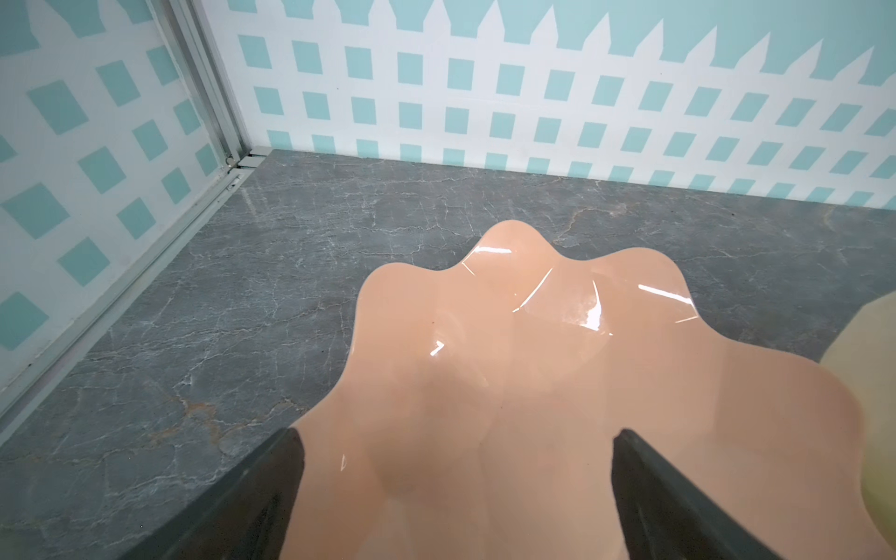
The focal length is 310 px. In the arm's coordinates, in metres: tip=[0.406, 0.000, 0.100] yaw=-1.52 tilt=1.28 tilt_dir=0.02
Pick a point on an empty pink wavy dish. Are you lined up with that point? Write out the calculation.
Empty pink wavy dish: pixel (533, 369)
Spot straight below the gripper: (436, 520)
Error right in the picture ≈ 0.061 m
Error up in the picture ≈ 0.073 m
Picture right, in the arm's axes = (cos(yaw), sin(yaw)) = (cos(-1.52), sin(-1.52)) = (0.051, -0.999)
Picture up, in the arm's axes = (-sin(yaw), cos(yaw)) = (0.999, 0.051)
Move = error right × picture right + error up × picture up = 0.061 × (0.051, -0.999) + 0.073 × (0.999, 0.051) = (0.076, -0.057) m
Target = tip + move = (0.406, 0.000) + (0.076, -0.057) = (0.482, -0.057) m
Distance to move = √(0.076² + (-0.057)²) = 0.095 m
Lined up (within 0.02 m)? 0.095 ≥ 0.02, so no
